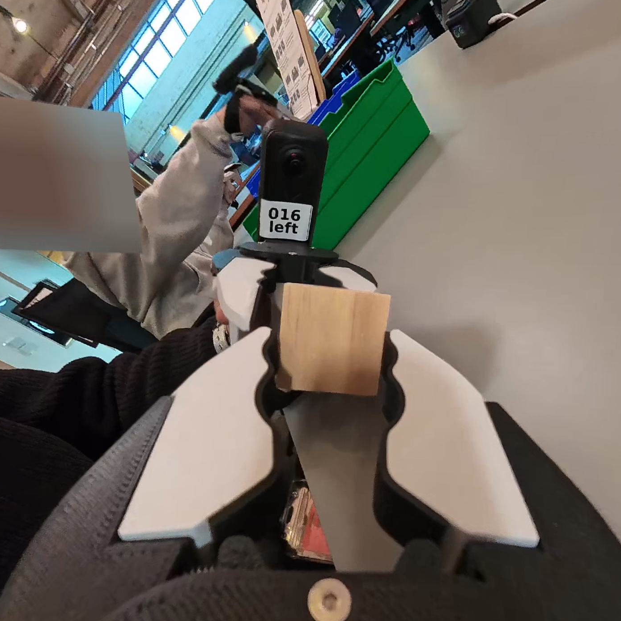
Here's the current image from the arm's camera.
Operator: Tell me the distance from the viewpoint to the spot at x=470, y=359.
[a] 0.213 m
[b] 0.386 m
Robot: a
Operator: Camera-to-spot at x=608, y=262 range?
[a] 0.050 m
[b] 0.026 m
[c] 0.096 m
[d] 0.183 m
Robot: d
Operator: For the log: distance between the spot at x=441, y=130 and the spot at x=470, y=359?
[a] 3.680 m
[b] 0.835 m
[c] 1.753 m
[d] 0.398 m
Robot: d
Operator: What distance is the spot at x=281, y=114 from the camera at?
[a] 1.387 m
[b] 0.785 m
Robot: b
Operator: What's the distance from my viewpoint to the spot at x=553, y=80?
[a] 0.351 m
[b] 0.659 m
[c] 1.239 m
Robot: a
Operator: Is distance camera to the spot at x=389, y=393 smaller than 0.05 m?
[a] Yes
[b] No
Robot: b
